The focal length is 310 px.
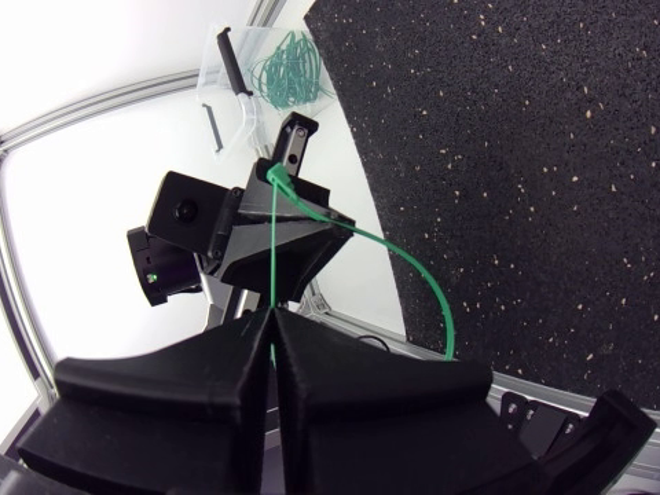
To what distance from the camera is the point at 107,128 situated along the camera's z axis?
59.4 cm

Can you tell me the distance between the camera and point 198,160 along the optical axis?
0.714m

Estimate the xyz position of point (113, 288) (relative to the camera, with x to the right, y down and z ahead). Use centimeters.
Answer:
(-51.7, 10.7, 62.2)

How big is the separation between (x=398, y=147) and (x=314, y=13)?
265 millimetres

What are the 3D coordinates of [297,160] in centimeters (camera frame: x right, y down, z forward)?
(-2.0, -5.6, 19.4)

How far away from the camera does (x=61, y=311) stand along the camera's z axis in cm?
55.1

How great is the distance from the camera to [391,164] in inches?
16.42

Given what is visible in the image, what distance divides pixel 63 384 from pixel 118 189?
76.9cm

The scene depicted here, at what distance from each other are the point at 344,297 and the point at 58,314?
0.717m

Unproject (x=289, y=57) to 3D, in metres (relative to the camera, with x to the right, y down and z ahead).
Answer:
(-0.057, -0.319, 0.452)

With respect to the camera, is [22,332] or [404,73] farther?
[22,332]

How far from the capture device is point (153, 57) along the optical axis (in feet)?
1.734

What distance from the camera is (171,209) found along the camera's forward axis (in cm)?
17.4

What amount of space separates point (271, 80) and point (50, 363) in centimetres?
84.7

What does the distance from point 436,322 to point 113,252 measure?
2.318 ft

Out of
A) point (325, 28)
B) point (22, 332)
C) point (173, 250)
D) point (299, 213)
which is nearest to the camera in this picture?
point (299, 213)

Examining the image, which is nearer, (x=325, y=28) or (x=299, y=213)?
(x=299, y=213)

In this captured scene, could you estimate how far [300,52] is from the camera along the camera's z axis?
1.472ft

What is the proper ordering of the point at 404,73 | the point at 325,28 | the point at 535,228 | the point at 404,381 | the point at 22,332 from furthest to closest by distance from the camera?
the point at 22,332 → the point at 325,28 → the point at 404,73 → the point at 535,228 → the point at 404,381

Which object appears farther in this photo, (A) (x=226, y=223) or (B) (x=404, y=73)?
(B) (x=404, y=73)

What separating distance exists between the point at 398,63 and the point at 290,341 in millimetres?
368

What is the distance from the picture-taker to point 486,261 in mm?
336

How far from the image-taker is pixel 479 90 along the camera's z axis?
0.260 m
